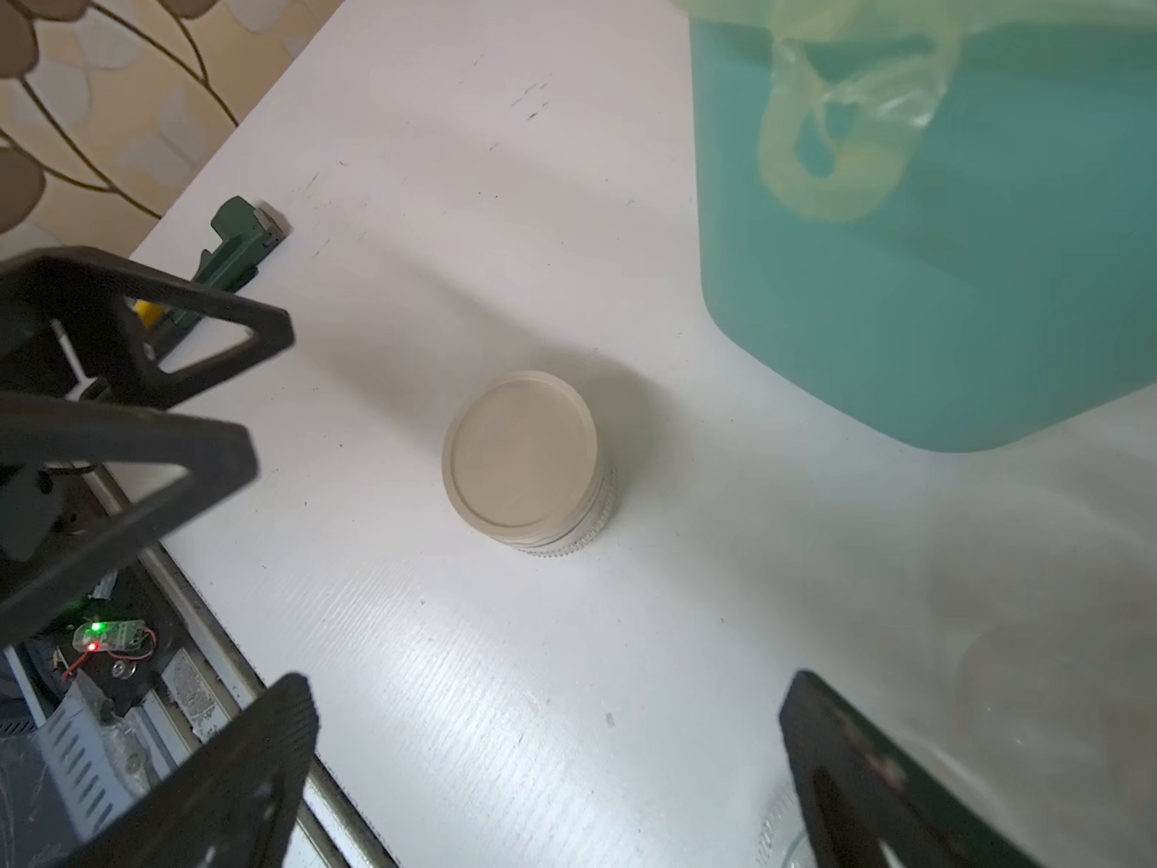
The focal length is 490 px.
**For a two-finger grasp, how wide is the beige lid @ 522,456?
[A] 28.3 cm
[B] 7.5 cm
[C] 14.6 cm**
B

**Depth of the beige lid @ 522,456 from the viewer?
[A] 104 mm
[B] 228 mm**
B

